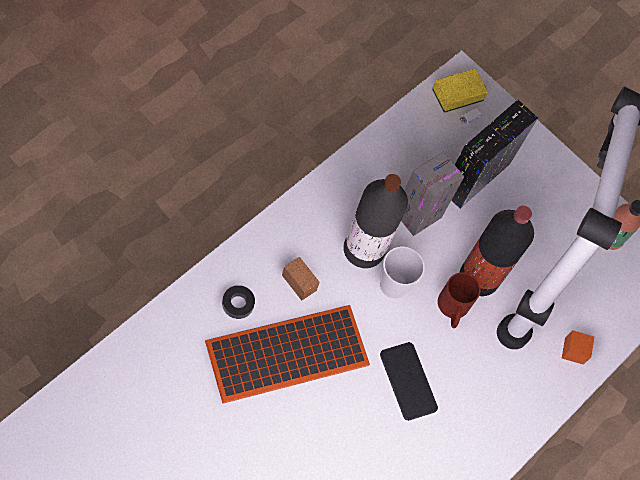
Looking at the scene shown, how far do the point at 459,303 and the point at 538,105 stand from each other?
1244 millimetres

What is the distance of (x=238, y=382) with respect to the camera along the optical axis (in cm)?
221.2

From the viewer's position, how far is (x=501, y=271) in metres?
2.255

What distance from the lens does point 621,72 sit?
3.434 metres

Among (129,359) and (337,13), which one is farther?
(337,13)

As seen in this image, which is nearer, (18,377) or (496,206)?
(496,206)

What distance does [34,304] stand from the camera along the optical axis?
2892 millimetres

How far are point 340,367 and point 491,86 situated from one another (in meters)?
0.768

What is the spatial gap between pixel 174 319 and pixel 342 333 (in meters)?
0.334

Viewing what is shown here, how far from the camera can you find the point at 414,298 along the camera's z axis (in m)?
2.353

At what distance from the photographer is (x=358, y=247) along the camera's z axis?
7.515 feet

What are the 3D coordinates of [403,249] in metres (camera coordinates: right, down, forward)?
(0.166, 0.019, 2.286)

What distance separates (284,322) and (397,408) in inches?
11.00

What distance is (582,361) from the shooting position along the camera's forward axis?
233.0 centimetres

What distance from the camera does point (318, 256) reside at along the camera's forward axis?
236.2 cm

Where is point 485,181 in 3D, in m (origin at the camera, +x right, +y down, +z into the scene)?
(0.351, -0.124, 2.433)
